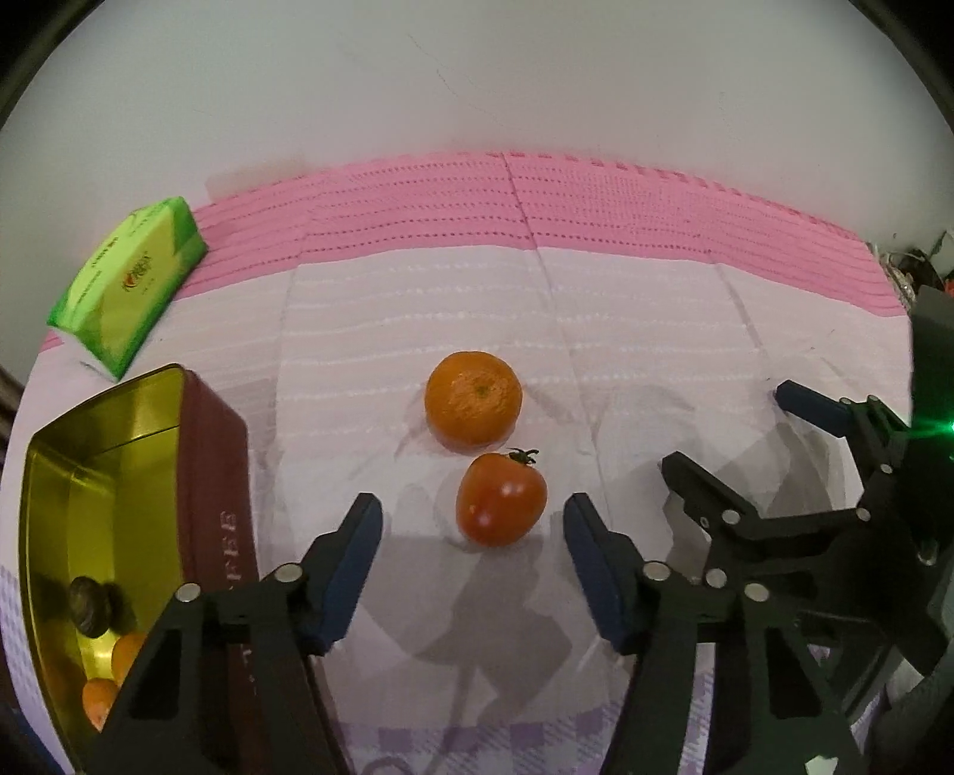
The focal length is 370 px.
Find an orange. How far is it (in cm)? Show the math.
Position in the image: (471, 396)
Endpoints: (424, 402), (522, 399)
Apparent span = √((522 − 424)² + (402 − 399)²) = 98 px
Real span ≈ 3.8 cm
Depth = focal length × real span / apparent span = 370 × 3.8 / 98 = 14.3 cm
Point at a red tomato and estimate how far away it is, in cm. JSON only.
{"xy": [501, 496], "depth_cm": 12.1}
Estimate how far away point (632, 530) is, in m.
0.139
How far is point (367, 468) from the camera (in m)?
0.150
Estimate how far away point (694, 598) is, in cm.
6.2
